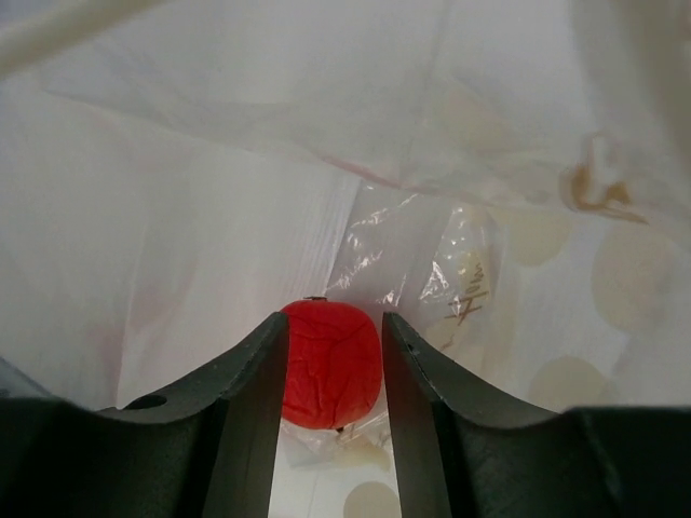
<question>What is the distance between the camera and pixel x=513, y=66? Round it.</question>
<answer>That's 0.21 m.</answer>
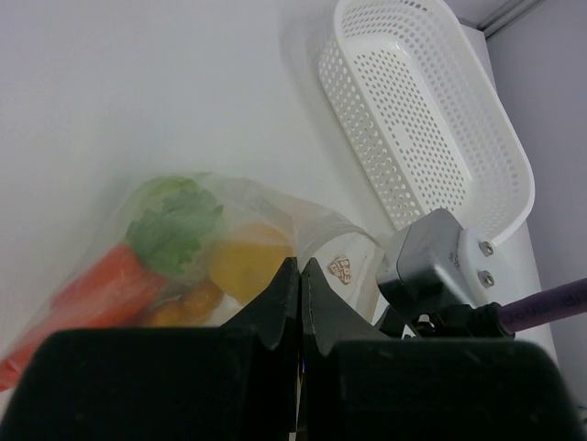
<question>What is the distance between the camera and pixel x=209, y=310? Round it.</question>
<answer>That's 0.28 m.</answer>
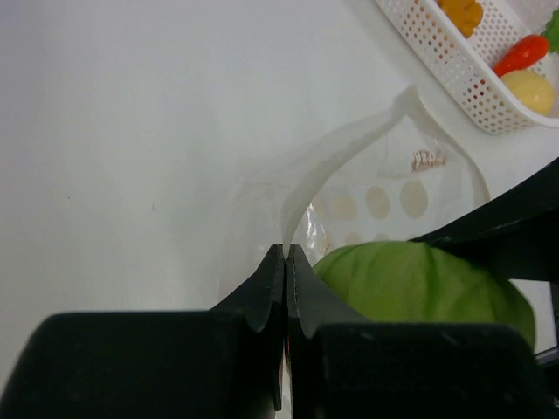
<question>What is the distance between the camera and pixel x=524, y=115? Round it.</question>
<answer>That's 0.38 m.</answer>
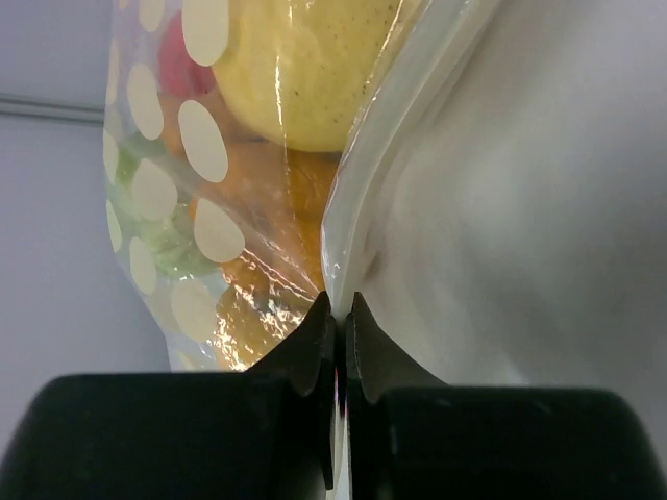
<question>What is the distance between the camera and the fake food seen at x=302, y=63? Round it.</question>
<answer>That's 0.14 m.</answer>
